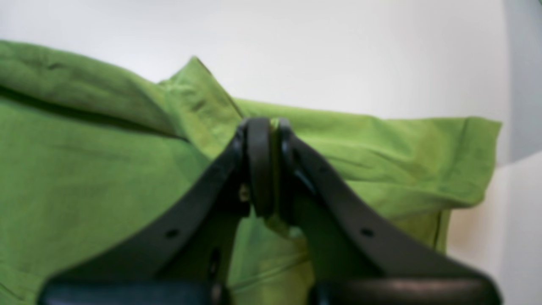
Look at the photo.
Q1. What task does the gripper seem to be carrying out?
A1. It seems to be grasping or arranging a piece of green fabric, perhaps to fold or flatten it.

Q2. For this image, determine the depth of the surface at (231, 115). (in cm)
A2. 14.6 centimetres

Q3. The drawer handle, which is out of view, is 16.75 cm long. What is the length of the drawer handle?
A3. The drawer handle is 16.75 cm long.

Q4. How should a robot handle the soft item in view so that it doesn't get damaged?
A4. Pinch a fold of the fabric gently and lift it slowly, without yanking or snagging it.

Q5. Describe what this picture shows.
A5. A dark gripper reaches down to a crumpled piece of green cloth, possibly a garment, on a pale surface.

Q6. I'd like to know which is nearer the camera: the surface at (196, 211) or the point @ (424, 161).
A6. The surface at (196, 211)

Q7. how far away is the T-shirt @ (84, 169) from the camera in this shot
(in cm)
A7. 14.2 centimetres

